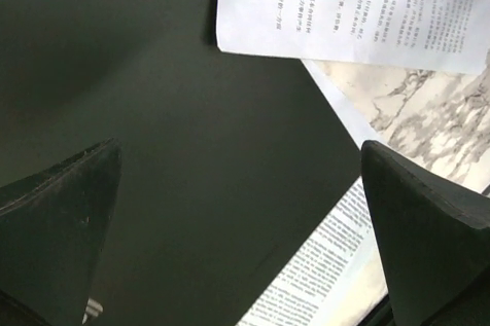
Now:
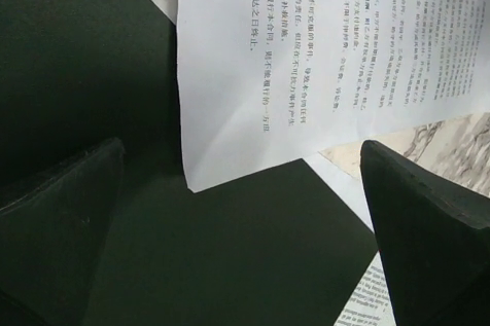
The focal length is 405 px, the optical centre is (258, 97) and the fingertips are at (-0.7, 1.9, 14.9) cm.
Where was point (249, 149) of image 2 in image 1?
[264, 38]
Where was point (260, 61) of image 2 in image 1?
out of view
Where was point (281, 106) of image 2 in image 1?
[291, 14]
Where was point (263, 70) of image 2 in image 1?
out of view
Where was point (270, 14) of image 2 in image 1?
out of view
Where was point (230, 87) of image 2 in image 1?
out of view
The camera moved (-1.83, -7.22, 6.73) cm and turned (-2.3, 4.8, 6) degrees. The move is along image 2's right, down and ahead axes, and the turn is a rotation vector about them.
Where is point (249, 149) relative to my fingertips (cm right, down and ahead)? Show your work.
Match in image 1: (264, 38)
Lens distortion: small
With the camera's turn undone = (264, 38) rotated by (2.3, -4.8, -6) degrees = (223, 23)
Shift in y = 23 - 149 = -126 px
Pixels from centre = 23 - 97 = -74 px
Depth = (focal length * move down - pixels from centre * move ahead) / shift = (405 * (-7.22) - (-74) * 6.73) / (-126) = (-2924.1 - (-498.02)) / (-126) = -2426.08 / (-126) = 19.3 cm
Right of the camera = (x - centre x) * depth / focal length = (249 - 258) * 19.3 / 405 = -0.4 cm
Down from the camera = (y - centre y) * depth / focal length = (149 - 97) * 19.3 / 405 = 2.5 cm
Offset = (right, down, depth) - fingertips = (-0.4, 2.5, 19.3) - (-0.7, 1.9, 14.9) = (0.3, 0.6, 4.4) cm
Between the fingers? no
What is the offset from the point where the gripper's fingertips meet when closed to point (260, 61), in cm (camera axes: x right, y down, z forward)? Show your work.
Match in image 1: out of view, so can't triangulate
Estimated depth: about 18.7 cm
Right of the camera = (x - centre x) * depth / focal length = (260 - 258) * 18.7 / 405 = 0.1 cm
Down from the camera = (y - centre y) * depth / focal length = (61 - 97) * 18.7 / 405 = -1.7 cm
Offset = (right, down, depth) - fingertips = (0.1, -1.7, 18.7) - (-0.7, 1.9, 14.9) = (0.8, -3.6, 3.8) cm
Between the fingers? no
